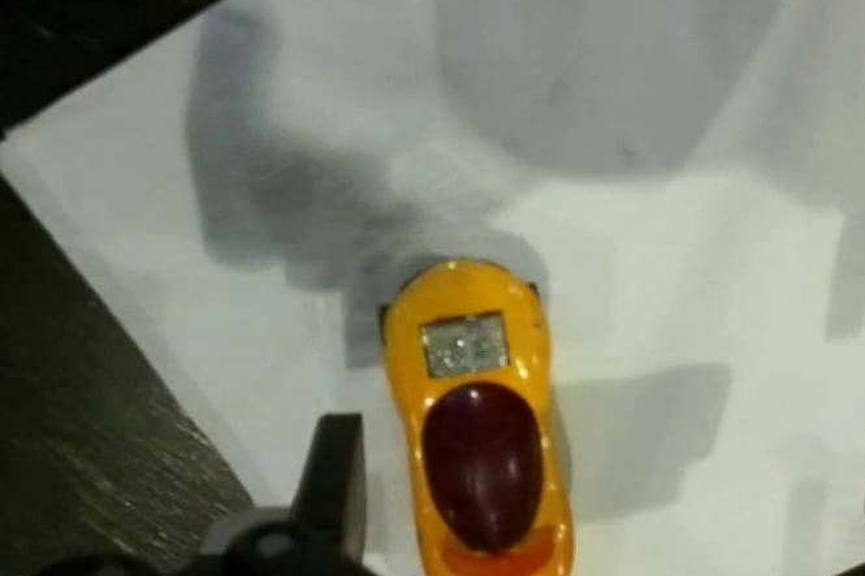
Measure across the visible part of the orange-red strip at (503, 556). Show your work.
True size ≈ 2.1 cm
Opposite edges: (444, 561), (553, 552)
Apparent size = √((553 − 444)² + (561 − 552)²) = 109 px
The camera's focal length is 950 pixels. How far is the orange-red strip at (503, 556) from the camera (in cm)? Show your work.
Distance = focal length × true size / apparent size = 950 × 2.1 / 109 = 18.3 cm
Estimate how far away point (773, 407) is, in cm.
19.7
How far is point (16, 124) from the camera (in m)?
0.163
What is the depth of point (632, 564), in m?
0.210
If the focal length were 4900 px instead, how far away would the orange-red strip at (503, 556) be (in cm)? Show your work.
Distance = focal length × true size / apparent size = 4900 × 2.1 / 109 = 94.4 cm
